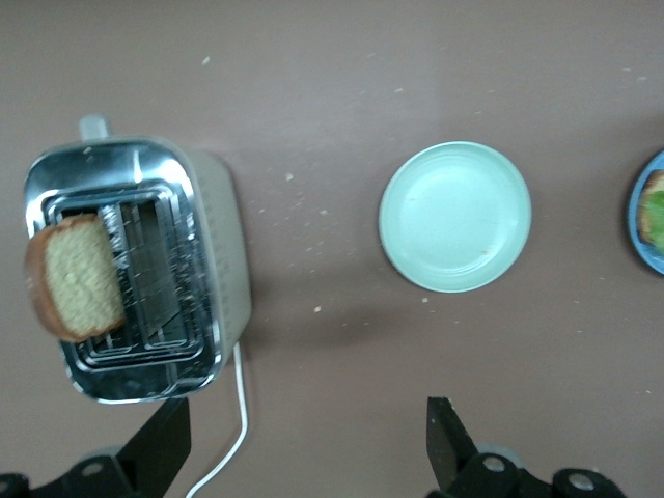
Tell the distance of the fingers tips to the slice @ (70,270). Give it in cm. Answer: 27.8 centimetres
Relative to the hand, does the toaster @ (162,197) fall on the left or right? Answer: left
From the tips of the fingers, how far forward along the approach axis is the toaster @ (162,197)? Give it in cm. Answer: 19.8 centimetres
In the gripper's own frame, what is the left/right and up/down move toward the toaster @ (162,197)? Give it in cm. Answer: left 14.3 centimetres and up 9.5 centimetres
